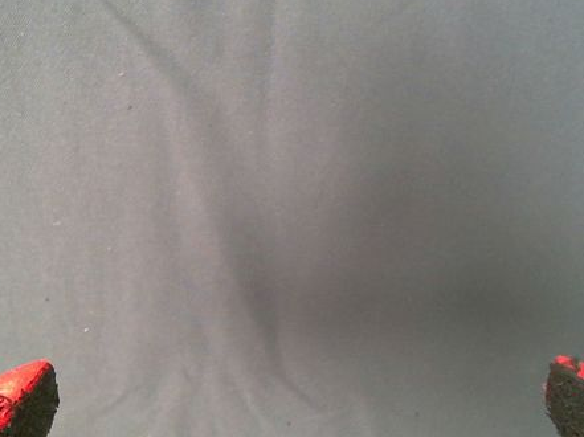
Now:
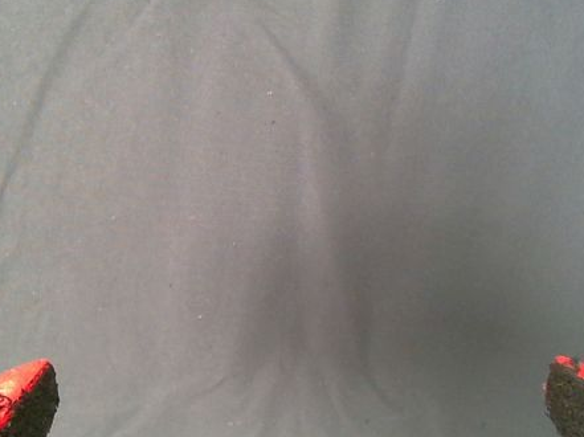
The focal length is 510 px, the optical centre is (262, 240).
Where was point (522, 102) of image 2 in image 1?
[415, 56]
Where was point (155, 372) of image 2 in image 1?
hidden
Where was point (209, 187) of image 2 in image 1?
[71, 187]
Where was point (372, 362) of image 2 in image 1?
[285, 360]
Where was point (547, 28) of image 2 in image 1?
out of view
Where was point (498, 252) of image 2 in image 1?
[409, 229]
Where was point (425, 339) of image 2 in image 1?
[340, 331]
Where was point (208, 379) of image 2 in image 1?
[108, 395]
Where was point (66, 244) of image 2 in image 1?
out of view
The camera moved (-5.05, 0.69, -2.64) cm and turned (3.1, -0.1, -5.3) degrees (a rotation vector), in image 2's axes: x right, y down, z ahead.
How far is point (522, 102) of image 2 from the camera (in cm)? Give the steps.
Match in image 1: (415, 56)
Lens distortion: small
Corrected for the turn = (415, 56) rotated by (-3.1, 0.1, 5.3) degrees = (428, 101)
Disparity in x = 428 - 522 = -94 px
Pixels from centre = 428 - 262 = 166 px
Depth = (focal length × move right - pixels from centre × move ahead) / disparity = (510 × (-5.05) - 166 × (-2.64)) / (-94) = (-2575.5 - (-438.24)) / (-94) = -2137.26 / (-94) = 22.7 cm
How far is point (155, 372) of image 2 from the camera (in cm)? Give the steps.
Match in image 1: hidden, so can't triangulate
Estimated depth ≈ 25.4 cm
